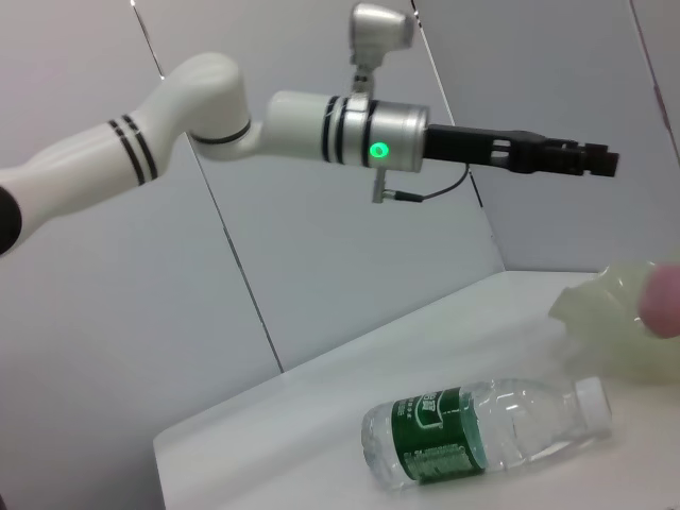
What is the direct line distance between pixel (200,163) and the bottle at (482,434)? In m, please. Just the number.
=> 0.611
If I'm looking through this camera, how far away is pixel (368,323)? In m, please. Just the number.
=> 1.007
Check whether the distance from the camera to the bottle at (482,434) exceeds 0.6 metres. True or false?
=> false
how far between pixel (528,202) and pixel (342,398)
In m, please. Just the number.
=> 0.407
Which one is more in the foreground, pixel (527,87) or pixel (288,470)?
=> pixel (288,470)
